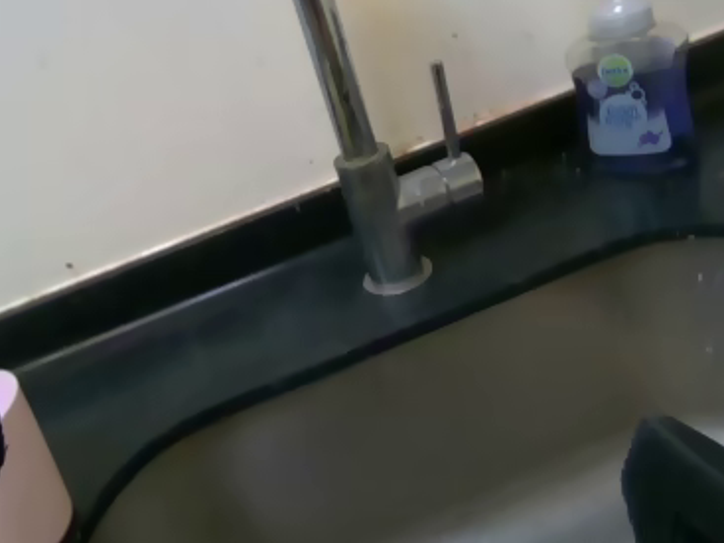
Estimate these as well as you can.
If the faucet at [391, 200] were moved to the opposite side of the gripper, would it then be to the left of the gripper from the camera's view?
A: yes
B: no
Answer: A
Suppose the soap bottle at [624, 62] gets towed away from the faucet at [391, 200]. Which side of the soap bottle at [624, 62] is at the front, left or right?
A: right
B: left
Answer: A
